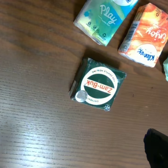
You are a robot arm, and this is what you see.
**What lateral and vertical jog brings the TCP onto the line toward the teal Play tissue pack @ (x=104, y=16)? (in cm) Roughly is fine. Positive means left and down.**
[-4, -7]

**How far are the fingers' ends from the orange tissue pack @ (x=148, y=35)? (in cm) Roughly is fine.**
18

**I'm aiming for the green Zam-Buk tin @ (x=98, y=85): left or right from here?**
right

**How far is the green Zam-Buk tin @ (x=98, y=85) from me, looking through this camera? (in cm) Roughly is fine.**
21

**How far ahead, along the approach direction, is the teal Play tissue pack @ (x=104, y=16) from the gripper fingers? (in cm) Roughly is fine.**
13

